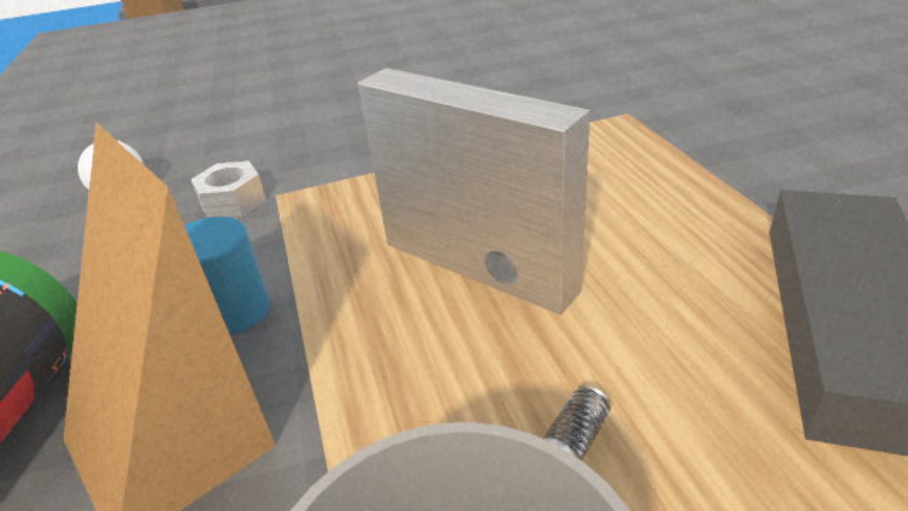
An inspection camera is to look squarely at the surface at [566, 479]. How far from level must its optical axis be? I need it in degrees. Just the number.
0
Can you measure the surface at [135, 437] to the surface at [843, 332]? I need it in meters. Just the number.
0.262
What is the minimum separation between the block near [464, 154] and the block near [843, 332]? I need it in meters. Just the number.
0.092
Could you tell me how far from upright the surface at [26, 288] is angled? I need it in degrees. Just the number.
37
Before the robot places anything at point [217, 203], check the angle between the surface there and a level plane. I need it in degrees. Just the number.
90
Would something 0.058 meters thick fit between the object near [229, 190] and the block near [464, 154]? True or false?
True.
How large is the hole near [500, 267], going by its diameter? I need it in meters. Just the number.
0.020
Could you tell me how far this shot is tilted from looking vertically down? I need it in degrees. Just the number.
53
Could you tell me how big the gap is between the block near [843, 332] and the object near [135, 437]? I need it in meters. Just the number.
0.208
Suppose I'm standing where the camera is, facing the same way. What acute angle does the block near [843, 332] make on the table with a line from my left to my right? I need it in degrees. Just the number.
74
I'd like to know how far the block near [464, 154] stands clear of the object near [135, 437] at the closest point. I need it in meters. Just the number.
0.115
